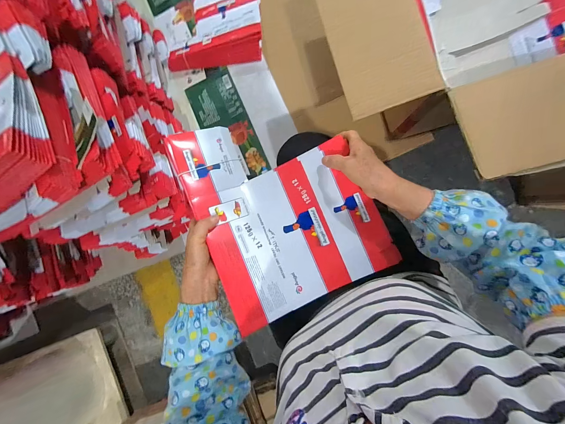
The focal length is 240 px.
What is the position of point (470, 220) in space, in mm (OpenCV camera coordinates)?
(242, 10, 307)

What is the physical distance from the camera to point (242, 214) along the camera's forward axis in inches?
16.55

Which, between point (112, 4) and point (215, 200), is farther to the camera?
point (112, 4)

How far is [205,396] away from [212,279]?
0.160m

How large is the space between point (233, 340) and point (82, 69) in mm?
644

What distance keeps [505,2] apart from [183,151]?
795mm

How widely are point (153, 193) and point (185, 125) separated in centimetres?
43.7

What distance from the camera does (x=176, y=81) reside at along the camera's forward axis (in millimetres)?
896

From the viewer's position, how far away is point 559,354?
0.640 ft

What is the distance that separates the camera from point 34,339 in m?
0.931

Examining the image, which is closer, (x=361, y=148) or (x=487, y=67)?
(x=361, y=148)

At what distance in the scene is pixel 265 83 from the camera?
0.854m

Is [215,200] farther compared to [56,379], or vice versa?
[56,379]

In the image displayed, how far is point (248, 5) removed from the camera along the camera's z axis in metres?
0.836

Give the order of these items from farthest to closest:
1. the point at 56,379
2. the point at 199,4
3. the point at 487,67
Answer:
the point at 199,4, the point at 56,379, the point at 487,67

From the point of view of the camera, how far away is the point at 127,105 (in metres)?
0.611

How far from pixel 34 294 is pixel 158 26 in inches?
39.95

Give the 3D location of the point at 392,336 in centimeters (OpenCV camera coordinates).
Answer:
(11.8, 13.3, 25.5)

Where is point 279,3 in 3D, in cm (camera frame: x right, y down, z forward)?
(-1.1, -74.3, 85.3)

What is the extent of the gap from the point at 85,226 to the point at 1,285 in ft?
0.920

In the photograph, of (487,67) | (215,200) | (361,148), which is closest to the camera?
(361,148)

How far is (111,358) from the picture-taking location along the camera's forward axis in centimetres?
84.6

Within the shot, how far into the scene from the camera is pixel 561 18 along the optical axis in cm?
50.9
